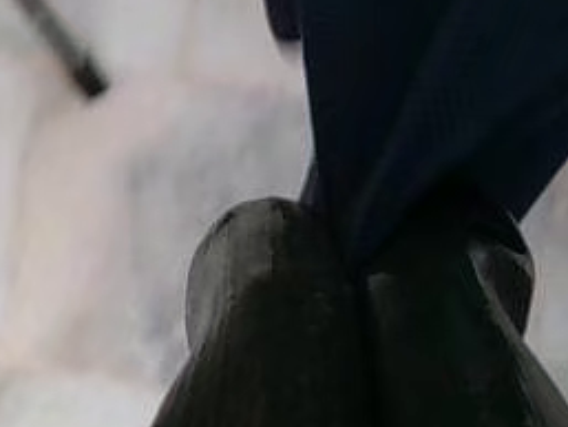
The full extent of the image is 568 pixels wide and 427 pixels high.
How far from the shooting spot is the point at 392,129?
0.084 meters

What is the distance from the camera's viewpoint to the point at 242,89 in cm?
73.5

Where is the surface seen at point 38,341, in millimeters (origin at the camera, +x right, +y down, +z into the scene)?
(-197, 103, 724)

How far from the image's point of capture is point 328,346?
0.066m

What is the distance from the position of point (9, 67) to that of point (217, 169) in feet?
0.668

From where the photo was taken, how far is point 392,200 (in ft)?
0.266

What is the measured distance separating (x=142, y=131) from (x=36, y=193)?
0.102m

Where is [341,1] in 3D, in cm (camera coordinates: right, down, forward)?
(0.6, -2.1, 8.7)

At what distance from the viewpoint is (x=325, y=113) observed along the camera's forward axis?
0.088m

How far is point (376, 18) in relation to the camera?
8.6cm

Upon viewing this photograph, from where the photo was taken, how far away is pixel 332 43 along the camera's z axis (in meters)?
0.087

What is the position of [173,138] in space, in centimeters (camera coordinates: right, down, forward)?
(-9.1, -6.2, 73.5)

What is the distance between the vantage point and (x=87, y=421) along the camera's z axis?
0.712 metres

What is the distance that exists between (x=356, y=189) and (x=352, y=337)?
0.018m

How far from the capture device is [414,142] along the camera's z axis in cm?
8.2

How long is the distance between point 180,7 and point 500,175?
2.274ft
